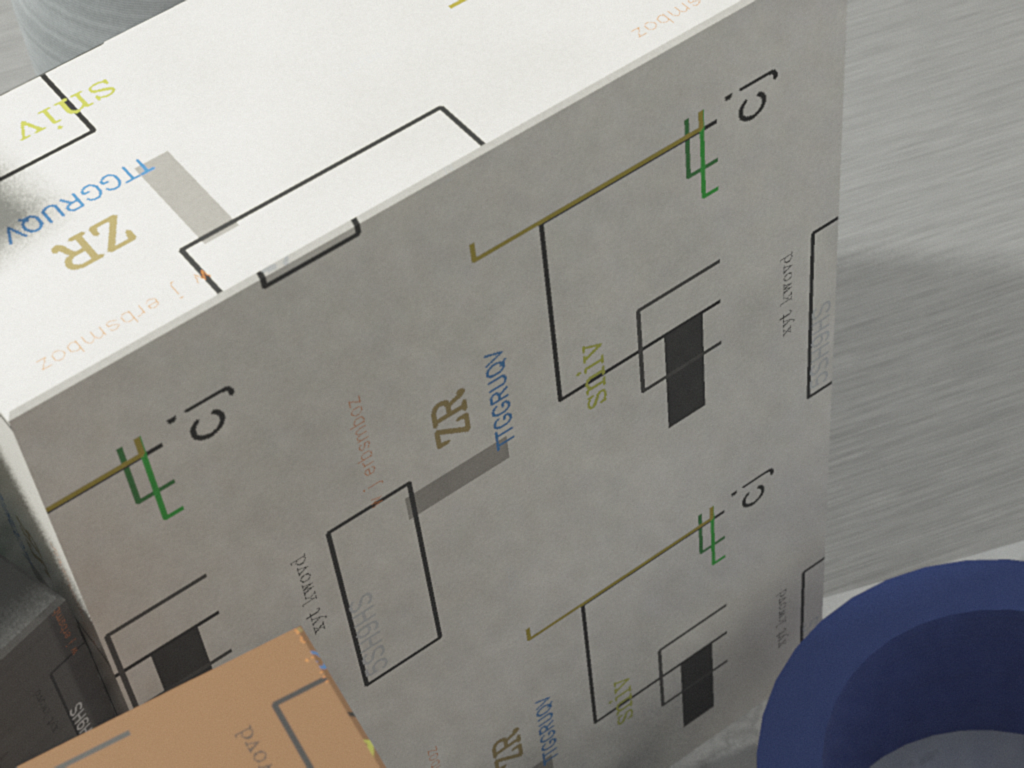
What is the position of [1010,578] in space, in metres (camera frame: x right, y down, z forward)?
(0.106, 0.041, 0.448)

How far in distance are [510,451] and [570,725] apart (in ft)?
0.31

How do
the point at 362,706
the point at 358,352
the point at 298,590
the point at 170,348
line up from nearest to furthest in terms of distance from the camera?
1. the point at 170,348
2. the point at 358,352
3. the point at 298,590
4. the point at 362,706

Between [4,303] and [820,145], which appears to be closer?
[4,303]

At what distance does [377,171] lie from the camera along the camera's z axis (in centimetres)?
31.3

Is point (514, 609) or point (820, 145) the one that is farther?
point (514, 609)

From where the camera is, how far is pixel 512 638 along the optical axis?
40.4cm

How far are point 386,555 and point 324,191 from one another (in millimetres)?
77

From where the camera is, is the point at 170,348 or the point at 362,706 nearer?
the point at 170,348

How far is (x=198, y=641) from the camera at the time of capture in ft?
1.13

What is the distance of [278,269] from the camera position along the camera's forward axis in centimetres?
30.3

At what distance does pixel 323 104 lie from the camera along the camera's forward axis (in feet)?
1.06

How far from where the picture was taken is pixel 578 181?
0.33 metres

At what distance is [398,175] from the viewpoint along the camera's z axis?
0.31m

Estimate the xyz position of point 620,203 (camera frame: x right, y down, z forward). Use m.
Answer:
(0.018, -0.029, 0.343)

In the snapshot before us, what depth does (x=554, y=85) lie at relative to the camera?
0.32m

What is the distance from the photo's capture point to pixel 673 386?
1.263ft

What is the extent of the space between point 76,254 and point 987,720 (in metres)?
0.26

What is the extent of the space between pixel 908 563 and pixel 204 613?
22.6 centimetres

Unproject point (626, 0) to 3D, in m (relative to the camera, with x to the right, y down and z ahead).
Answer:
(0.018, -0.060, 0.334)

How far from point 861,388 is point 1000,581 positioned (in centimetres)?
11.0

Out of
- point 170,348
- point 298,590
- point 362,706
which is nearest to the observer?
point 170,348

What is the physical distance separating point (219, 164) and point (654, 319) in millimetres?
88
